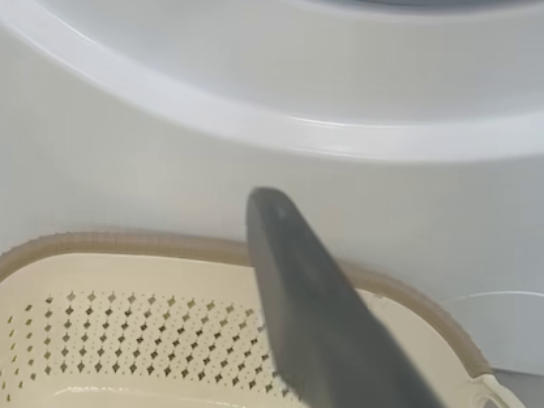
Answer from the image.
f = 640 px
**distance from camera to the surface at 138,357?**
It's 432 millimeters away.

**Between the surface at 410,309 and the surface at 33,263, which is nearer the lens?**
The surface at 33,263 is the nearer one.

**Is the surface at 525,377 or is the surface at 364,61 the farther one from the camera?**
The surface at 525,377, it's more distant.

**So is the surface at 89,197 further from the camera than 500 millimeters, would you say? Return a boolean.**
False

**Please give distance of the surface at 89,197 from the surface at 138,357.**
Looks like 137 millimeters.

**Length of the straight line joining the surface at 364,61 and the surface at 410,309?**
Roughly 156 millimeters in a straight line.

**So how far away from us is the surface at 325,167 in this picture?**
About 331 millimeters from the camera.

